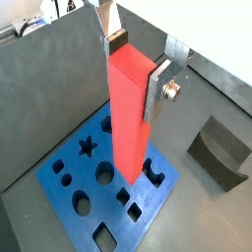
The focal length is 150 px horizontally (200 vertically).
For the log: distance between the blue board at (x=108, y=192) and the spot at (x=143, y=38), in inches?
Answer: About 15.4in apart.
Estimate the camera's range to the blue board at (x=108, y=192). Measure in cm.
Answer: Roughly 32.2cm.
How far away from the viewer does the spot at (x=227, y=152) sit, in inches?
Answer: The spot at (x=227, y=152) sits about 16.7in away.
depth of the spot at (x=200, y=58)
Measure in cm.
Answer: The spot at (x=200, y=58) sits about 56.7cm away.
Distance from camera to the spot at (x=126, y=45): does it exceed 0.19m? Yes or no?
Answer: No
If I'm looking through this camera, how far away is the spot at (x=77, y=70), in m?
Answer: The depth is 0.425m.
